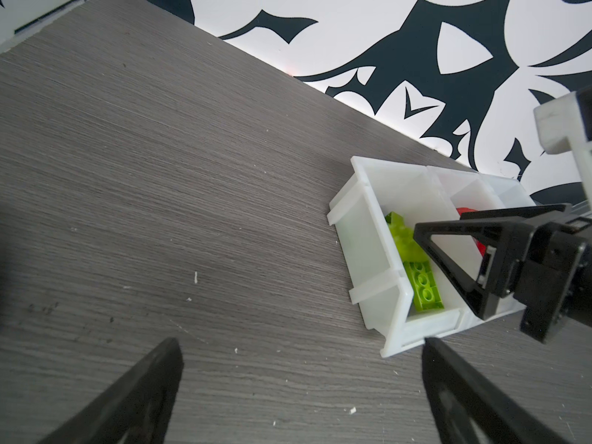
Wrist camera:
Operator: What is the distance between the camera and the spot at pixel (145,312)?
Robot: I'd estimate 20.0 centimetres.
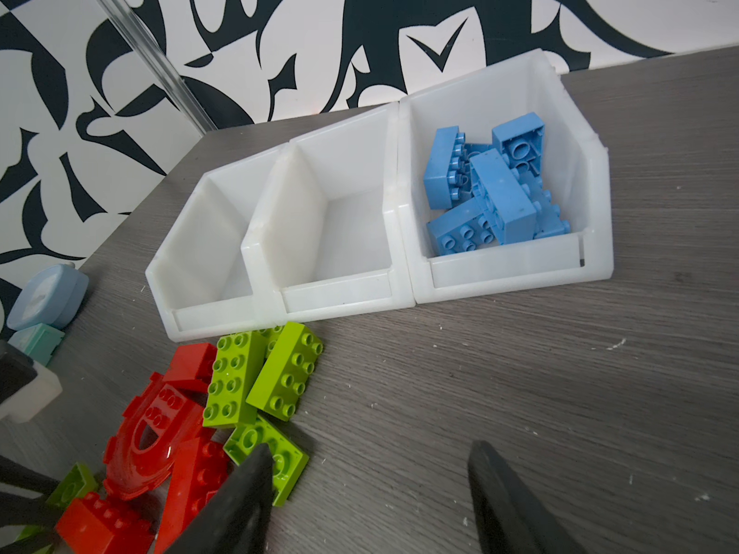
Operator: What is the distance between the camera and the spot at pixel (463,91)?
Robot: I'd estimate 27.2 centimetres.
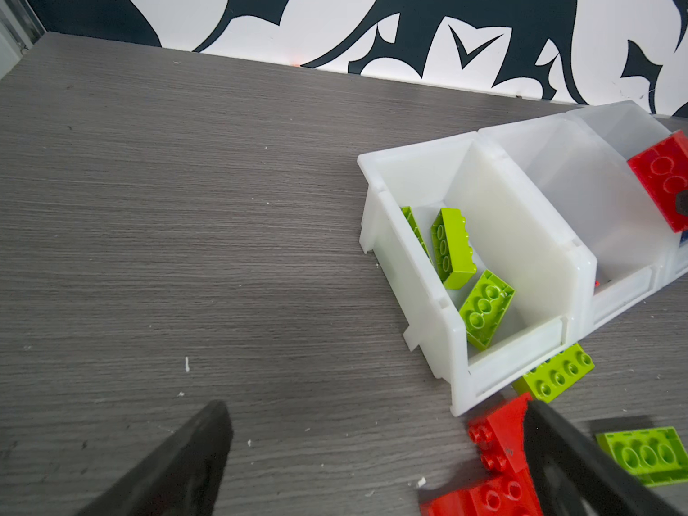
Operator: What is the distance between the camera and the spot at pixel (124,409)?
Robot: I'd estimate 21.4 centimetres.
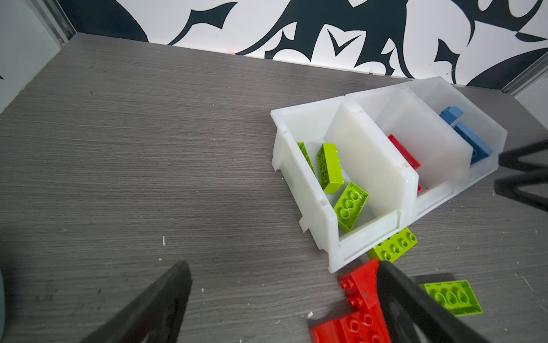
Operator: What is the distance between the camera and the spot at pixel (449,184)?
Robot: I'd estimate 27.8 centimetres.
